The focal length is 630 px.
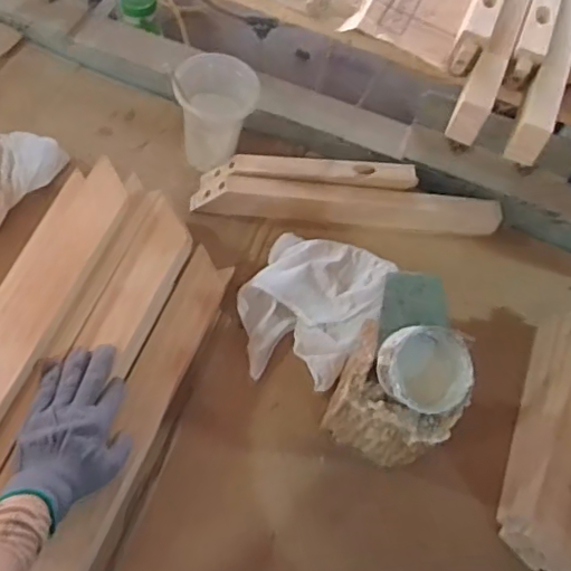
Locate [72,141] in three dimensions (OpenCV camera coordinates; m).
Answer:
(-0.327, -0.221, 0.936)

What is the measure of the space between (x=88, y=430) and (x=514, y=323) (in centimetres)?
61.4

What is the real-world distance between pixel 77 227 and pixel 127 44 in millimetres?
435

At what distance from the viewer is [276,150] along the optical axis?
38.12 inches

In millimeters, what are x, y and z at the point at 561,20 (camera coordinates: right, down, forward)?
(301, -290, 697)

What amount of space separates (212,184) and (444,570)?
56.6 centimetres

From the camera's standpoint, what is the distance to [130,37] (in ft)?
3.22

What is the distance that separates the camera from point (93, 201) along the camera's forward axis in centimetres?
71.1

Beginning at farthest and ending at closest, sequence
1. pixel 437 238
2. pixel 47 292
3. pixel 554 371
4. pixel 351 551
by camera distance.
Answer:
pixel 437 238
pixel 554 371
pixel 351 551
pixel 47 292

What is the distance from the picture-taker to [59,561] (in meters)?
0.61

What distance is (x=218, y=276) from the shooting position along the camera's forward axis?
797mm

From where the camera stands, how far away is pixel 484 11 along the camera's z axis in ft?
2.22

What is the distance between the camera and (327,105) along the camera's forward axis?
0.98 meters

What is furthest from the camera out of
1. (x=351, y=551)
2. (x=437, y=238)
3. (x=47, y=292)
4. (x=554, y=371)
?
(x=437, y=238)

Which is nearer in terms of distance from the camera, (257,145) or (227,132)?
(227,132)

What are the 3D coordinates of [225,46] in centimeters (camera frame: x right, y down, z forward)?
(-20.3, -80.4, 207.5)

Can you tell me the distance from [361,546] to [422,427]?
17.3cm

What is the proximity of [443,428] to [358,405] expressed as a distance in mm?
90

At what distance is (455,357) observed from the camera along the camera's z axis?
64.7 cm

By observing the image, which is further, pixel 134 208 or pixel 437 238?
pixel 437 238

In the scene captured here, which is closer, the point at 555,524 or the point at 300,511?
the point at 555,524

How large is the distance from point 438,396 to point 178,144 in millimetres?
538

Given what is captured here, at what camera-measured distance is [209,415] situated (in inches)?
29.71
